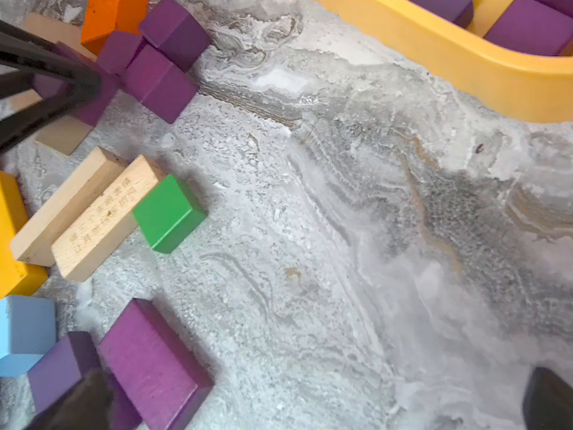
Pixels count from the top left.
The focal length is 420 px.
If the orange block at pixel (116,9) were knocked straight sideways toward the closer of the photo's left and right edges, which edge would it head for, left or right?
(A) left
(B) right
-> (A)
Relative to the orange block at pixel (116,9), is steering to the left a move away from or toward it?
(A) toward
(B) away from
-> (A)
